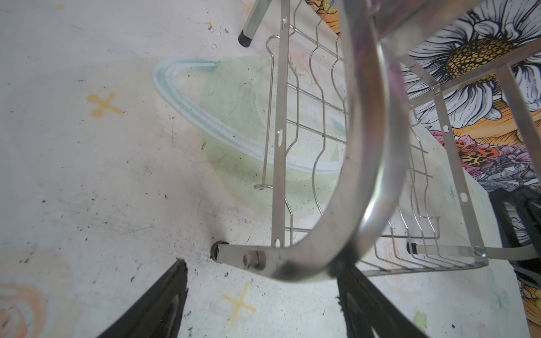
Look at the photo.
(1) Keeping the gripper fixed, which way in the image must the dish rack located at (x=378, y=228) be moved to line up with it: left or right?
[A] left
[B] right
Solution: A
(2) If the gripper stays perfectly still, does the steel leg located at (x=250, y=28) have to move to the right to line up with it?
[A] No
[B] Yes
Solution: B
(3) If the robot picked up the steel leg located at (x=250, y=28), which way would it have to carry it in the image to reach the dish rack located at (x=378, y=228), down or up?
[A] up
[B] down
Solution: B
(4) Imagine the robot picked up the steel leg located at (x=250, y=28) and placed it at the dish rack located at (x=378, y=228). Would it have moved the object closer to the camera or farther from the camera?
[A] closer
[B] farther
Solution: A
